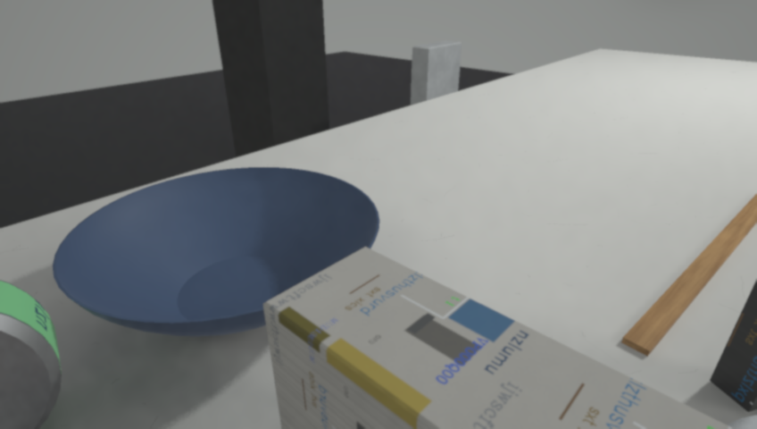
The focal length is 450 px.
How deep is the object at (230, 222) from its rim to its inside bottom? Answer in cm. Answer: 4.8
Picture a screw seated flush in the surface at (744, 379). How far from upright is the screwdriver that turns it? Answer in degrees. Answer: 90
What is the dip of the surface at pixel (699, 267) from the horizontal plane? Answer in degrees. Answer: 0
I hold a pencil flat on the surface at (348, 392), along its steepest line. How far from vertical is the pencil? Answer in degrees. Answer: 0
